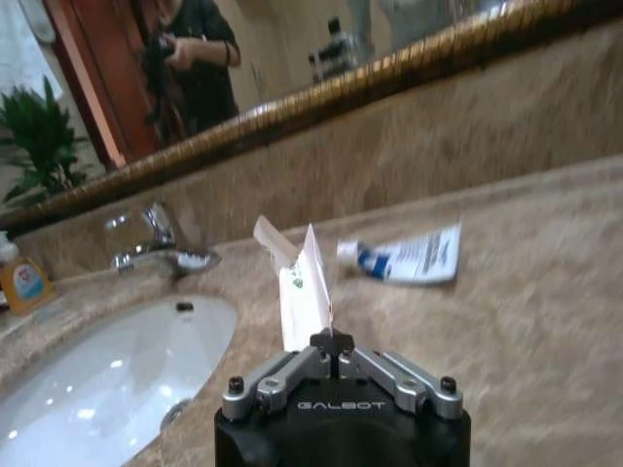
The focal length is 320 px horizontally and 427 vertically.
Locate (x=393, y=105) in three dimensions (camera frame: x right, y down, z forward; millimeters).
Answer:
(120, -152, 479)

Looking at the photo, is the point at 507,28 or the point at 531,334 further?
the point at 507,28

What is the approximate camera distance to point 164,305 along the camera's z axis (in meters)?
0.606

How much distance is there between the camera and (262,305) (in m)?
0.434

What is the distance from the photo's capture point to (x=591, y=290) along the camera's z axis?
0.265 m

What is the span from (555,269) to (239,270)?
1.439 ft

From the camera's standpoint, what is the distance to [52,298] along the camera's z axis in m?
0.823

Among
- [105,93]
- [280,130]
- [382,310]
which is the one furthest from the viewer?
[105,93]

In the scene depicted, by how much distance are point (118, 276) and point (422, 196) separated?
28.25 inches

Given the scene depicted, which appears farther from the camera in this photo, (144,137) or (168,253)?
(144,137)

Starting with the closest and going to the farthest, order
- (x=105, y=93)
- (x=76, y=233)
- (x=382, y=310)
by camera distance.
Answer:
(x=382, y=310) < (x=76, y=233) < (x=105, y=93)

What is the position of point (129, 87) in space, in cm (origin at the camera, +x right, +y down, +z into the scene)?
(-126.6, -78.5, 216.0)

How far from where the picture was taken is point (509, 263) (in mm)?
328

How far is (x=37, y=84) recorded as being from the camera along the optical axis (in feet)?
4.206

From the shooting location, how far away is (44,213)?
83.8cm

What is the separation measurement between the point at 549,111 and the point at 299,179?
1.229 feet

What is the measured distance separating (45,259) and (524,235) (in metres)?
1.161

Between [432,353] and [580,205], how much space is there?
0.247 meters

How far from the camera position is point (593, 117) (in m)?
0.404

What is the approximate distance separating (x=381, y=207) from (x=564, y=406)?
0.357 metres

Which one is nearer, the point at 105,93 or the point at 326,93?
the point at 326,93

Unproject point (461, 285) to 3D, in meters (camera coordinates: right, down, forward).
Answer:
(0.152, 0.036, 0.326)

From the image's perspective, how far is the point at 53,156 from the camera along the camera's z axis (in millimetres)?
1030
